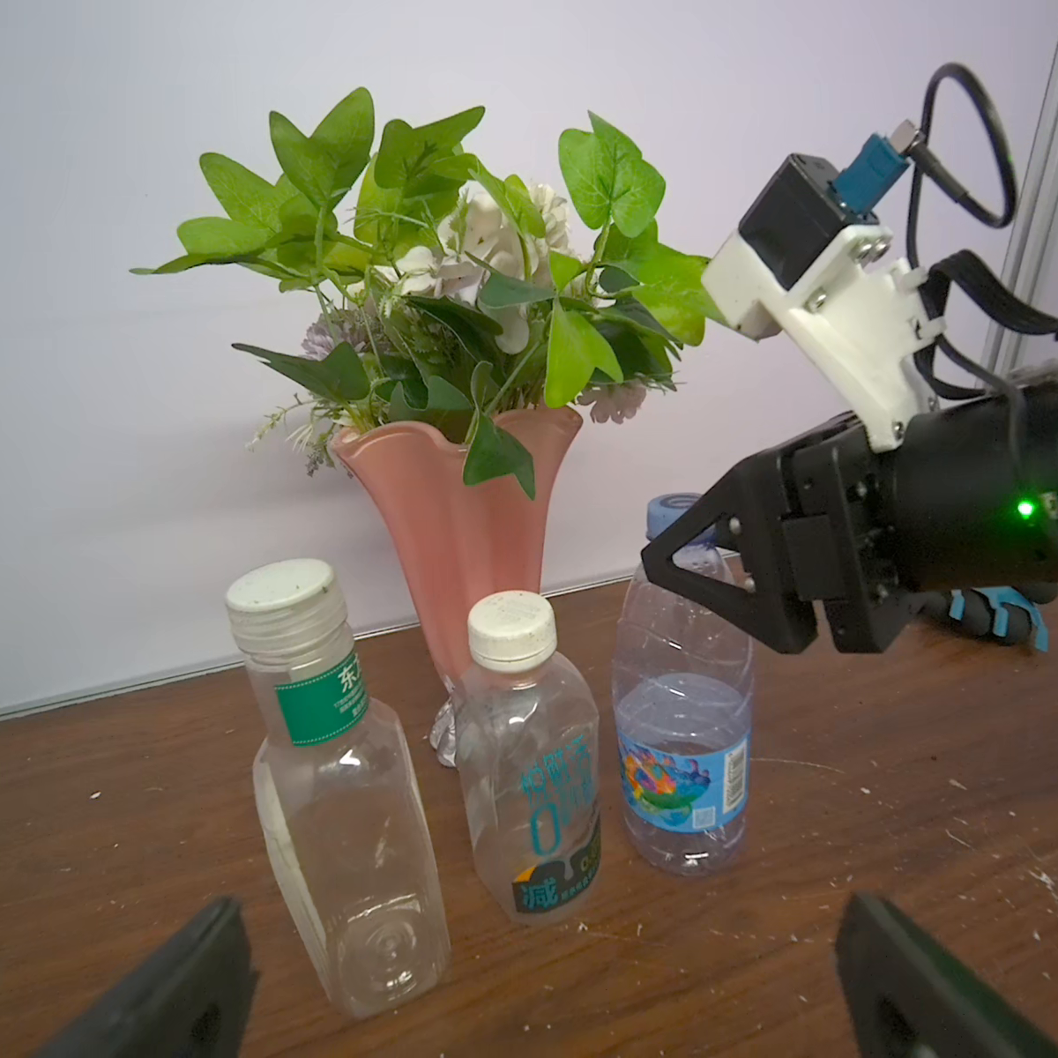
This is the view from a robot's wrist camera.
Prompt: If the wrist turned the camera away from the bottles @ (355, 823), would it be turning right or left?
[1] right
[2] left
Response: 1

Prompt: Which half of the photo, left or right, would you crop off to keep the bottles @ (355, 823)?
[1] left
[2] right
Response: 2

